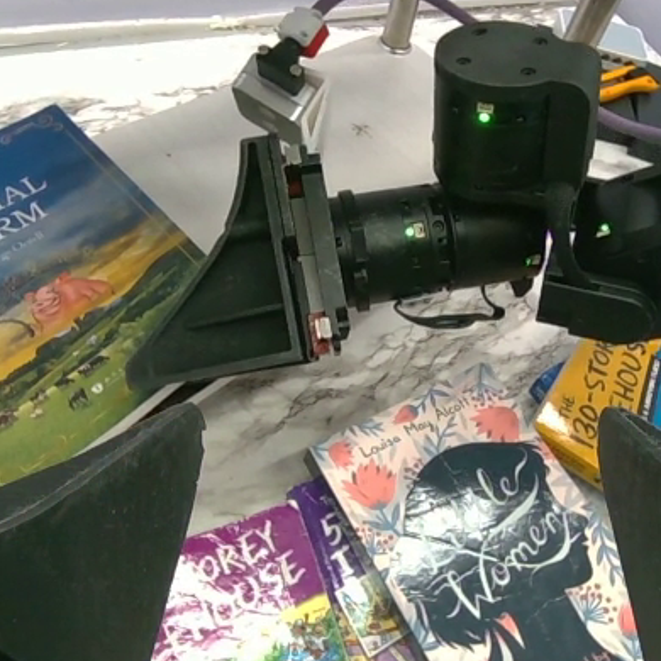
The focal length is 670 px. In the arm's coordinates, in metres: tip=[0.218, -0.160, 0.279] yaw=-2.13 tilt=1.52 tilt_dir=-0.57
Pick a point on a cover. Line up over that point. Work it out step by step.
Cover: at (497, 560)
Spot straight below the gripper: (300, 649)
Error right in the image ≈ 0.102 m
Error up in the image ≈ 0.048 m
Image right, in the arm's axes = (cos(yaw), sin(yaw)) = (cos(-2.13), sin(-2.13)) = (-0.531, -0.848)
Image up, in the arm's axes = (-sin(yaw), cos(yaw)) = (0.848, -0.531)
Move = error right * image right + error up * image up = 0.102 * (-0.531, -0.848) + 0.048 * (0.848, -0.531) = (-0.013, -0.112) m
New position = tip + move = (0.218, -0.160) + (-0.013, -0.112) = (0.205, -0.272) m
Distance to move = sqrt((-0.013)^2 + (-0.112)^2) = 0.113 m
Lined up before moving (within 0.02 m)? 0.113 >= 0.02, so no
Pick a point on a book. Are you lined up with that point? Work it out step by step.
Book: at (248, 656)
Spot straight below the gripper: (300, 649)
Error right in the image ≈ -0.025 m
Error up in the image ≈ -0.004 m
Image right, in the arm's axes = (cos(yaw), sin(yaw)) = (cos(-2.13), sin(-2.13)) = (-0.531, -0.848)
Image up, in the arm's axes = (-sin(yaw), cos(yaw)) = (0.848, -0.531)
Move = error right * image right + error up * image up = -0.025 * (-0.531, -0.848) + (-0.004) * (0.848, -0.531) = (0.010, 0.023) m
New position = tip + move = (0.218, -0.160) + (0.010, 0.023) = (0.228, -0.137) m
Distance to move = sqrt(0.010^2 + 0.023^2) = 0.025 m
Lined up (within 0.02 m)? 0.025 >= 0.02, so no
